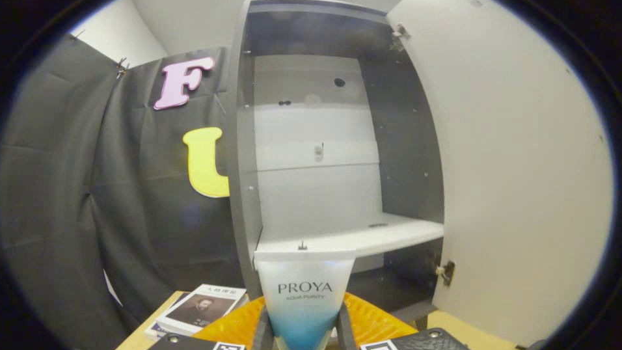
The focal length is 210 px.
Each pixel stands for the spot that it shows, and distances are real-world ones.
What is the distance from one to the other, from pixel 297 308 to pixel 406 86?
0.549 metres

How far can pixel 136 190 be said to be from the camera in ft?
2.174

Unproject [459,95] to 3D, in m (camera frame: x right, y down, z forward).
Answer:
(0.273, -0.173, 0.284)

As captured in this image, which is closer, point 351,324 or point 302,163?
point 351,324

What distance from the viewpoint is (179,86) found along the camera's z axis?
2.706 ft

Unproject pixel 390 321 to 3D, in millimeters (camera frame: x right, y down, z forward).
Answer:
(45, 87, 79)

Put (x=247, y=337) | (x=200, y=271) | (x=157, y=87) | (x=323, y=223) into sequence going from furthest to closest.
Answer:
1. (x=157, y=87)
2. (x=200, y=271)
3. (x=323, y=223)
4. (x=247, y=337)

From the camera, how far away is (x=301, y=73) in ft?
2.135

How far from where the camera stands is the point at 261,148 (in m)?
0.587

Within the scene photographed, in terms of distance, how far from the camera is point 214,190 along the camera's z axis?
29.47 inches

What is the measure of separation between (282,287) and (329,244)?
25.8 centimetres

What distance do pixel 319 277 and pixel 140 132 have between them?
1.065 metres

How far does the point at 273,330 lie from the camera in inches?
3.62

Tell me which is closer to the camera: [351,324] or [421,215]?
[351,324]

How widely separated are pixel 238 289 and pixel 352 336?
633 mm

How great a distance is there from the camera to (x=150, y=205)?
674 mm

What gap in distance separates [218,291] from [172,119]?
850mm

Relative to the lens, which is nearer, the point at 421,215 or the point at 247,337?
the point at 247,337

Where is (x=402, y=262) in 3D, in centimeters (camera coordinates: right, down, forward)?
(26.4, 27.4, 49.9)

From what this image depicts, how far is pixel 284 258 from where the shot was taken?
0.316 feet

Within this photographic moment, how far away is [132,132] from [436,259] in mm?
1268

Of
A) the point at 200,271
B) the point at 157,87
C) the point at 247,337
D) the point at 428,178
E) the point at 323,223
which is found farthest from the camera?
the point at 157,87

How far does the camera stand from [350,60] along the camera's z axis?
69.3 centimetres
